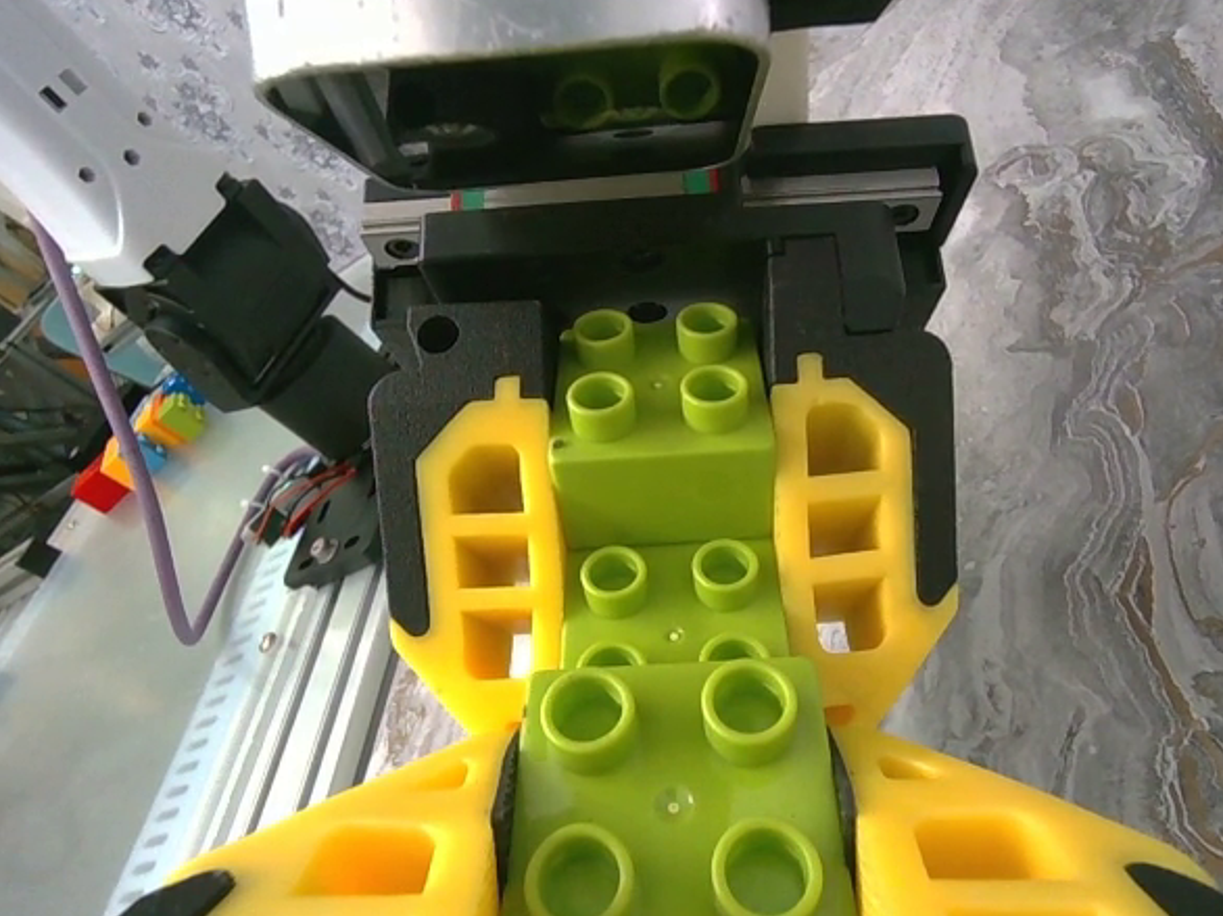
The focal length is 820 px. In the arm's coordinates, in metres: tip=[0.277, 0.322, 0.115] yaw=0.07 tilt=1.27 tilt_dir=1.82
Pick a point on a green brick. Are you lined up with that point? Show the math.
Green brick: pixel (633, 791)
Going straight down, the gripper lands at: (675, 778)
Error right in the picture ~ 0.004 m
Error up in the picture ~ -0.007 m
Picture right, in the arm's axes = (cos(yaw), sin(yaw)) = (cos(0.07), sin(0.07)) = (0.998, 0.070)
Picture up, in the arm's axes = (-sin(yaw), cos(yaw)) = (-0.070, 0.998)
Move = error right * picture right + error up * picture up = 0.004 * (0.998, 0.070) + (-0.007) * (-0.070, 0.998) = (0.004, -0.007) m
Target = tip + move = (0.277, 0.322) + (0.004, -0.007) = (0.281, 0.315) m
Distance to move = sqrt(0.004**2 + (-0.007)**2) = 0.008 m
Lined up (within 0.02 m)? 0.008 < 0.02, so yes
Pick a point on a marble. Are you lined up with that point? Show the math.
Marble: pixel (1134, 322)
Going straight down, the gripper lands at: (675, 778)
Error right in the picture ~ 0.090 m
Error up in the picture ~ 0.142 m
Picture right, in the arm's axes = (cos(yaw), sin(yaw)) = (cos(0.07), sin(0.07)) = (0.998, 0.070)
Picture up, in the arm's axes = (-sin(yaw), cos(yaw)) = (-0.070, 0.998)
Move = error right * picture right + error up * picture up = 0.090 * (0.998, 0.070) + 0.142 * (-0.070, 0.998) = (0.080, 0.148) m
Target = tip + move = (0.277, 0.322) + (0.080, 0.148) = (0.357, 0.470) m
Distance to move = sqrt(0.080**2 + 0.148**2) = 0.168 m
Lined up (within 0.02 m)? 0.168 >= 0.02, so no
